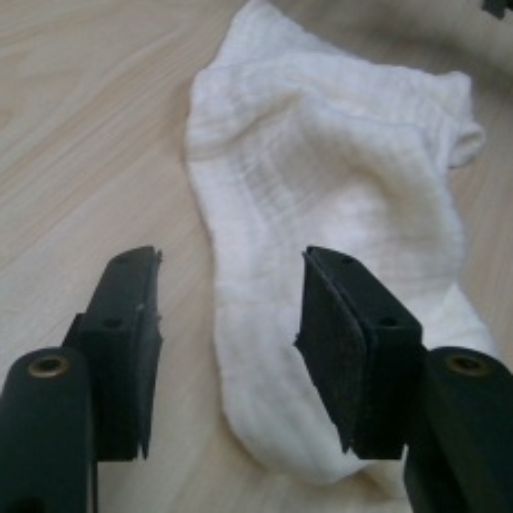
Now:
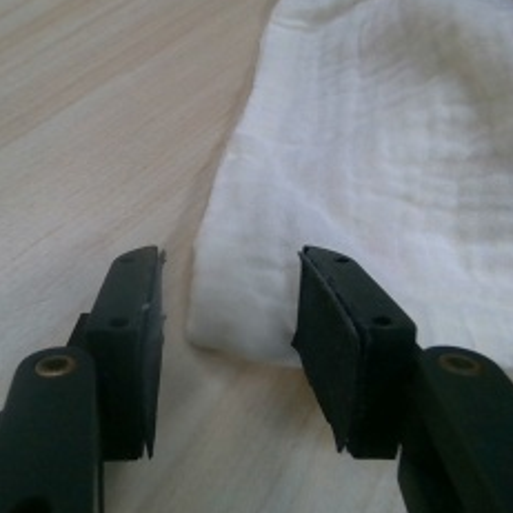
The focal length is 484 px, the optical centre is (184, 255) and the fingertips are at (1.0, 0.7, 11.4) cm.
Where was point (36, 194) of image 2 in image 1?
[48, 290]
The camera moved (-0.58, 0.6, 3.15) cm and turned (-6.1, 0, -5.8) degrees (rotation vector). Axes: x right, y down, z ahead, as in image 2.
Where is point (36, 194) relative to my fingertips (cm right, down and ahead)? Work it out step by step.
In image 1: (48, 290)
Lens distortion: small
With the camera's turn undone = (48, 290) rotated by (6.1, 0, 5.8) degrees = (48, 225)
Disparity in y = 225 - 194 = 31 px
Pixels from centre = 225 - 255 = -30 px
Depth = (focal length * move down - pixels from centre * move ahead) / disparity = (484 * 0.6 - (-30) * 3.15) / 31 = (290.4 - (-94.5)) / 31 = 384.9 / 31 = 12.4 cm
Right of the camera = (x - centre x) * depth / focal length = (36 - 184) * 12.4 / 484 = -3.8 cm
Down from the camera = (y - centre y) * depth / focal length = (194 - 255) * 12.4 / 484 = -1.6 cm
From the fingertips = (right, down, depth) - fingertips = (-3.8, -1.6, 12.4) - (1.0, 0.7, 11.4) = (-4.8, -2.3, 1.0) cm
Between the fingers? no
